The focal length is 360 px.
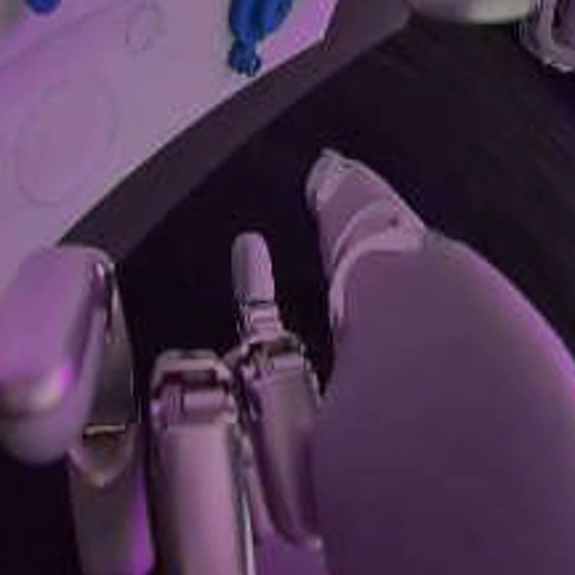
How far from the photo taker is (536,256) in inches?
40.81

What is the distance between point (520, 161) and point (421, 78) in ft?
1.660

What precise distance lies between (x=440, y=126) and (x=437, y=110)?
0.080m

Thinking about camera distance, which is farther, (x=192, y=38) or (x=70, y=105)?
(x=192, y=38)

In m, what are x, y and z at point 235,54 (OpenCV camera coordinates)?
(-0.042, -0.138, 0.248)

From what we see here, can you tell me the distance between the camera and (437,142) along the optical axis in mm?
1111

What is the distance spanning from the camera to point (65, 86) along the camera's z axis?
14.6cm

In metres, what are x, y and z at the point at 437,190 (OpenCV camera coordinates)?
(0.448, -0.242, 1.006)

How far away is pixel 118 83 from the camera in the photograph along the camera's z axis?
0.176 meters

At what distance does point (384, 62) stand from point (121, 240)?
123.4 cm

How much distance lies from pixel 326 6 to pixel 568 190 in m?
1.627

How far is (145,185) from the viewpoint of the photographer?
0.891 feet

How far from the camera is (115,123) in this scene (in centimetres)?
19.3

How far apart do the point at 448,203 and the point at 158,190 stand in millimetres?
927

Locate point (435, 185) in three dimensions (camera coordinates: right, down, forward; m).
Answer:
(0.443, -0.257, 1.014)

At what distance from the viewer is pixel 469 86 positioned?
4.544ft

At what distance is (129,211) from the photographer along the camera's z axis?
273mm

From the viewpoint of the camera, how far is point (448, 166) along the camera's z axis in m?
1.075

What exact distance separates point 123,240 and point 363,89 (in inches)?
40.29

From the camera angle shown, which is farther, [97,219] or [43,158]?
[97,219]
